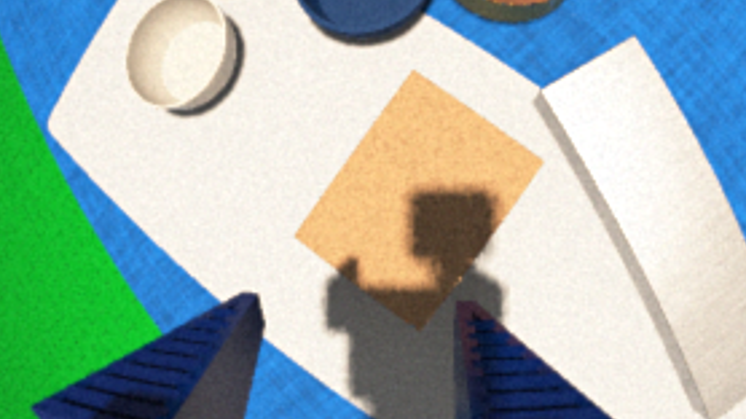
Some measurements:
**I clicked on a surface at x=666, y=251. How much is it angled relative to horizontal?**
0 degrees

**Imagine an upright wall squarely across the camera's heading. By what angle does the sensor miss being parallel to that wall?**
80 degrees

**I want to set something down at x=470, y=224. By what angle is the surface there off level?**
0 degrees

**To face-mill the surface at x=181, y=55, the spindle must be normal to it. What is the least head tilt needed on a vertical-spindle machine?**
2 degrees

